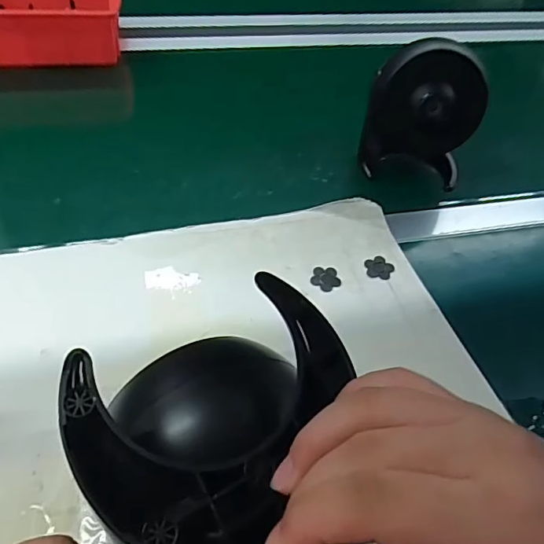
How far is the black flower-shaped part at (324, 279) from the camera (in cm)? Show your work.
Opposite edges: (310, 280), (341, 280)
Actual size ≈ 2.7 cm
Size in pixels = 341 - 310 = 31 px
Focal length ≈ 490 px
Distance from the camera = focal length · actual size / size in pixels = 490 · 2.7 / 31 = 42.7 cm
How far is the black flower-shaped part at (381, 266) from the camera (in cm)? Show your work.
Opposite edges: (364, 266), (394, 266)
Actual size ≈ 2.7 cm
Size in pixels = 394 - 364 = 30 px
Distance from the camera = focal length · actual size / size in pixels = 490 · 2.7 / 30 = 44.1 cm
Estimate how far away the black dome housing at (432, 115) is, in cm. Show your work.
Opposite edges: (473, 52), (444, 189)
Actual size ≈ 14.8 cm
Size in pixels = √((473 - 444)² + (189 - 52)²) = 140 px
Distance from the camera = focal length · actual size / size in pixels = 490 · 14.8 / 140 = 51.8 cm
